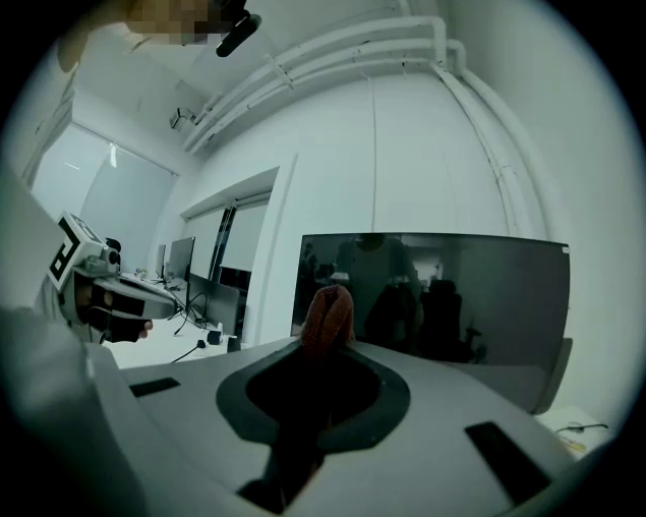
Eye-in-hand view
Which one is farther, camera-wise: the cloth seen at column 329, row 312 or the point at column 437, row 173?
=> the point at column 437, row 173
Which one is farther, camera-wise: the point at column 411, row 180 or the point at column 298, row 274?
=> the point at column 411, row 180
Which one is farther, camera-wise: the point at column 278, row 174 or the point at column 223, row 209?
=> the point at column 223, row 209
Which one is farther, camera-wise: the point at column 425, row 253 or the point at column 297, row 242?
=> the point at column 297, row 242
Please give distance of the cloth seen at column 329, row 312 from the point at column 297, row 242. No need to be exact.
=> 62 cm
Q: distance between the point at column 278, row 174 and the point at column 298, row 274? No need to be exact.
=> 75 cm
Give the 3D distance separating the point at column 437, row 173 and the point at column 425, row 253. No need to be exact.
=> 50 cm
